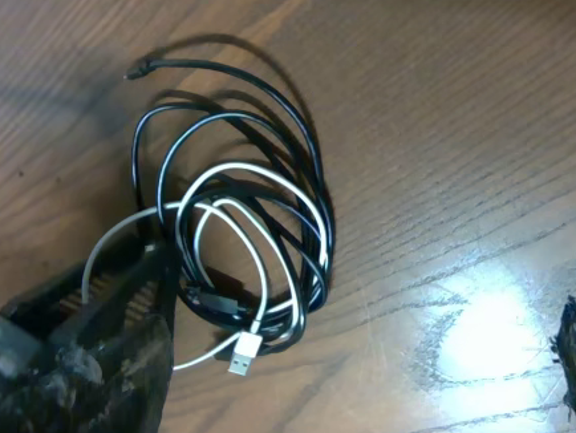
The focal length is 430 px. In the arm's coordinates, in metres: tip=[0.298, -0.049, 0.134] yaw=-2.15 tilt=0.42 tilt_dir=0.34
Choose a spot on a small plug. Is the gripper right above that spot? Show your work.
Small plug: pixel (248, 342)
Going straight down, the gripper lands at: (445, 217)
Offset right in the picture: about -0.125 m
Offset up in the picture: about -0.094 m
Picture right, in the arm's axes = (cos(yaw), sin(yaw)) = (cos(-2.15), sin(-2.15)) = (-0.547, -0.837)
Picture up, in the arm's axes = (-sin(yaw), cos(yaw)) = (0.837, -0.547)
Move = offset right * picture right + offset up * picture up = -0.125 * (-0.547, -0.837) + (-0.094) * (0.837, -0.547) = (-0.010, 0.156) m
Target = tip + move = (0.298, -0.049) + (-0.010, 0.156) = (0.288, 0.107) m
Length of the move = sqrt((-0.010)^2 + 0.156^2) = 0.156 m
Lined up (within 0.02 m)? 0.156 >= 0.02, so no
